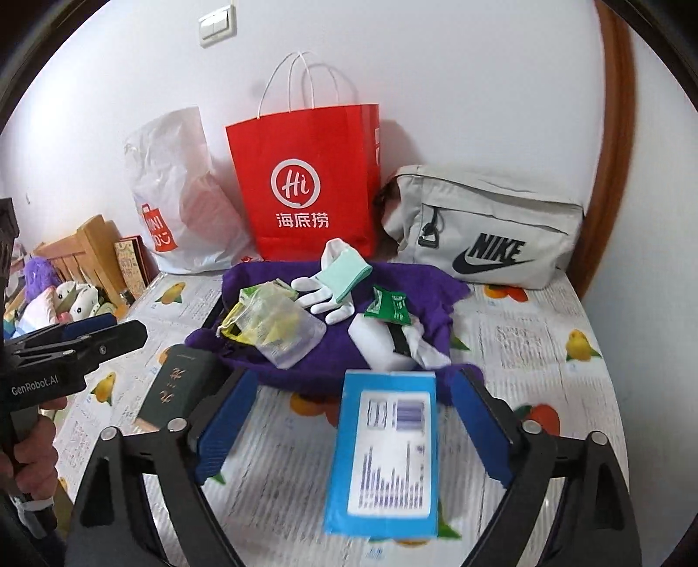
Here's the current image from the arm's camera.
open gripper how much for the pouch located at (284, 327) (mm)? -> 104 mm
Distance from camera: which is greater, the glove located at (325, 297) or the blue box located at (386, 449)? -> the glove
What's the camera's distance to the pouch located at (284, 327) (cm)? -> 33.9 cm
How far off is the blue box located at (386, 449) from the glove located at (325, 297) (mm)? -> 252 mm
